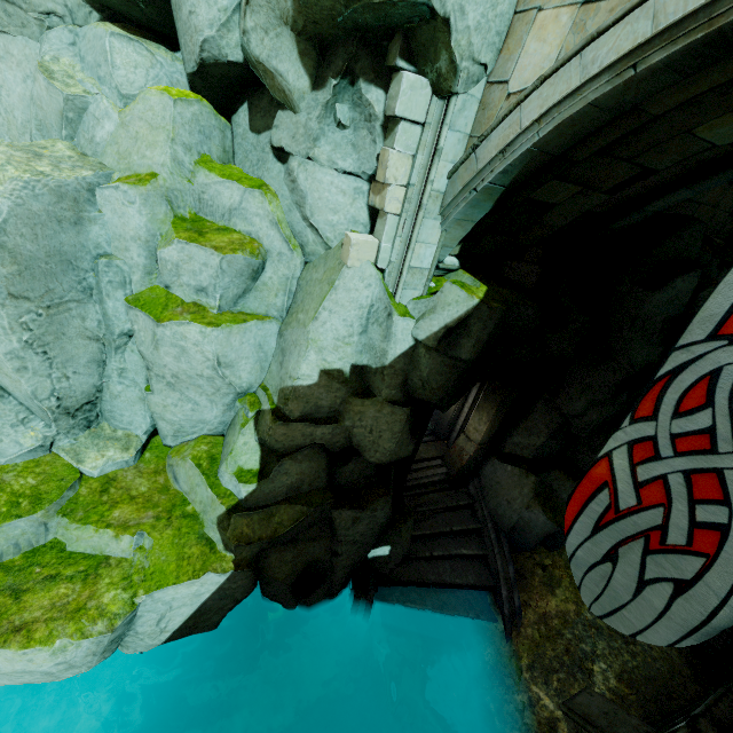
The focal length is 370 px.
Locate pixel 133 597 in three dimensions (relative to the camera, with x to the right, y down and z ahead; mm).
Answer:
(-3898, 3859, 6129)

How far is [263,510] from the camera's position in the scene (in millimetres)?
7055

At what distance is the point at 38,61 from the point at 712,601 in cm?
1180

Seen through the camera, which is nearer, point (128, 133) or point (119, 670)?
point (128, 133)

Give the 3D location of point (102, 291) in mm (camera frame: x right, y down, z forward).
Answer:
(-4783, -1359, 6641)

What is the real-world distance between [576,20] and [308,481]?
765 centimetres

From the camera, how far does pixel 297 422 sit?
22.4 ft

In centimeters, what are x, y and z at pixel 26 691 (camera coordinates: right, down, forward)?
(-652, 624, 704)

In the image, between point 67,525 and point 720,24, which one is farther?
point 67,525

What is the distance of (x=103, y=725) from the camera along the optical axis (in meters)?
6.88

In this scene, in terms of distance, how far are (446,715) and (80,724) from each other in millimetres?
7237

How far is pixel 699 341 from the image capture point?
2.94m

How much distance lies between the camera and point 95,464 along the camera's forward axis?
7152mm

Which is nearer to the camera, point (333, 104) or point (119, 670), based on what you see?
point (333, 104)

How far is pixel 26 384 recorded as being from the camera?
6.26 metres

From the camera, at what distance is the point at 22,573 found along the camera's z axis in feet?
19.9

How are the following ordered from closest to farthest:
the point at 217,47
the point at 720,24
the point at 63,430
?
the point at 720,24
the point at 217,47
the point at 63,430

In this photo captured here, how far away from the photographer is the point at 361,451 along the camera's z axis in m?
7.61

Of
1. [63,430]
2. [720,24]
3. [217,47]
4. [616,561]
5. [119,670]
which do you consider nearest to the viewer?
[720,24]

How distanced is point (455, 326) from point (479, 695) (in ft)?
27.9

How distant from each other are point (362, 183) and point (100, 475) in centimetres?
740

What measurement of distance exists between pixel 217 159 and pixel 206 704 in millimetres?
10845

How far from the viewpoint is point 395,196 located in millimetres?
5617
